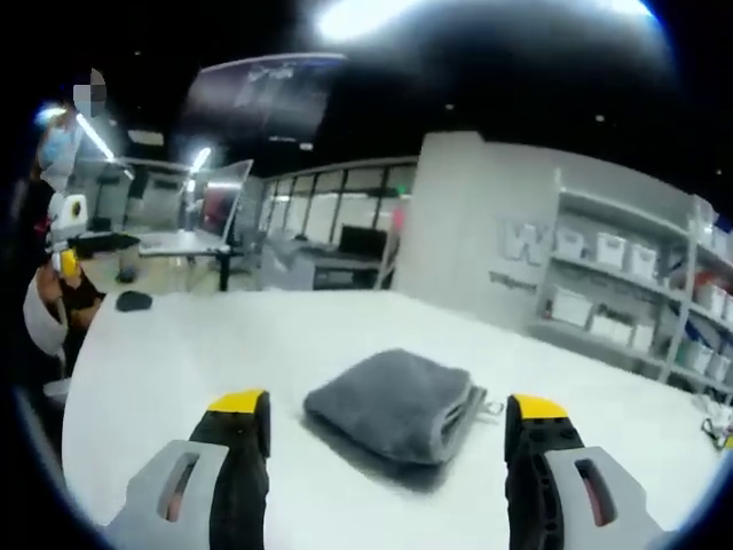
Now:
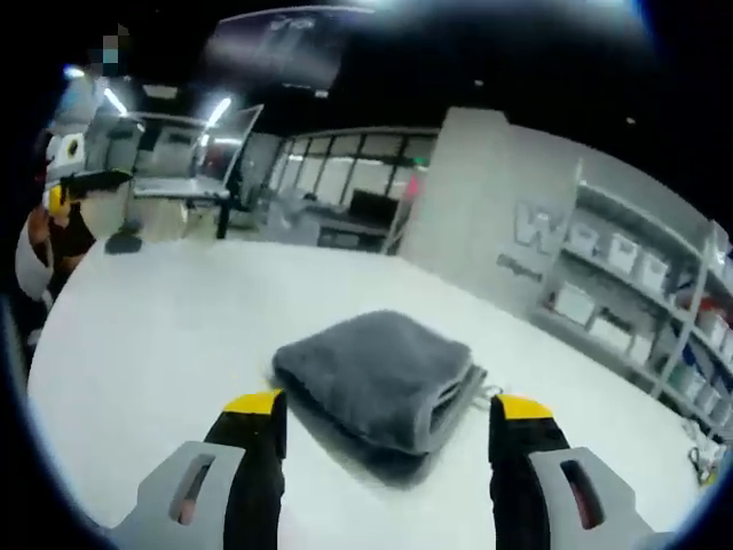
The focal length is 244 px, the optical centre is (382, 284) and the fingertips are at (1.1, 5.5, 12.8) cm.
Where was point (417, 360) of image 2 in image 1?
[424, 388]
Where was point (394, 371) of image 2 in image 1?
[406, 399]
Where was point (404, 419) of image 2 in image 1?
[420, 437]
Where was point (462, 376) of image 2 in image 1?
[464, 398]
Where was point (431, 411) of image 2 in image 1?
[440, 430]
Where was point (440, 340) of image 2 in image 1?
[442, 369]
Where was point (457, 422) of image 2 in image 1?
[463, 436]
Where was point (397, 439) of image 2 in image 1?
[416, 452]
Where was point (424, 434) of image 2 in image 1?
[438, 446]
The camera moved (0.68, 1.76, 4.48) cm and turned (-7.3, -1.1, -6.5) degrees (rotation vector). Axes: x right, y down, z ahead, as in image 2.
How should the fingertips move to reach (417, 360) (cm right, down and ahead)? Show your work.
In image 1: (424, 388)
Lens distortion: small
Corrected for the turn = (424, 388) rotated by (7.3, 1.1, 6.5) degrees = (417, 357)
Parallax in y = 357 - 360 = -3 px, too small to triangulate
Estimated depth: about 23.2 cm
Right of the camera: about 3.4 cm
Down from the camera: about 7.5 cm
Offset = (right, down, depth) - fingertips = (3.4, 7.5, 23.2) - (1.1, 5.5, 12.8) = (2.3, 2.0, 10.4) cm
Between the fingers? no
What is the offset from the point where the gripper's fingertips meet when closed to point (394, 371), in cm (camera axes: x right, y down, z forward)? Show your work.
In image 1: (406, 399)
Lens distortion: small
Corrected for the turn = (406, 399) rotated by (7.3, 1.1, 6.5) degrees = (399, 365)
Parallax in y = 365 - 371 = -6 px, too small to triangulate
Estimated depth: about 20.6 cm
Right of the camera: about 1.0 cm
Down from the camera: about 7.7 cm
Offset = (right, down, depth) - fingertips = (1.0, 7.7, 20.6) - (1.1, 5.5, 12.8) = (-0.1, 2.2, 7.8) cm
Between the fingers? no
